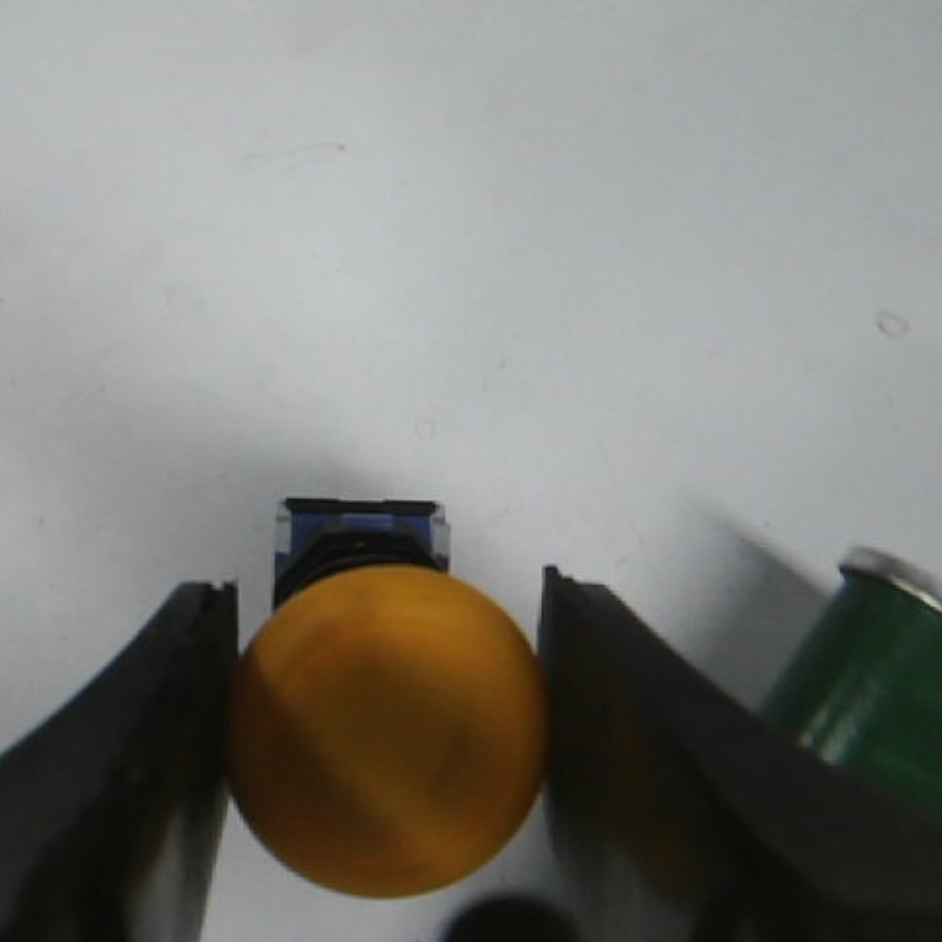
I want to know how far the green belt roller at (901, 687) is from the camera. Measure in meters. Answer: ~0.176 meters
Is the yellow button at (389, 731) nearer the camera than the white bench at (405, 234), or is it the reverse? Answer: the yellow button
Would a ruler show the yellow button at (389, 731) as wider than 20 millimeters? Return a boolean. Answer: true
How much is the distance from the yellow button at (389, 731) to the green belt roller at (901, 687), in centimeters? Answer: ~11.7 centimeters
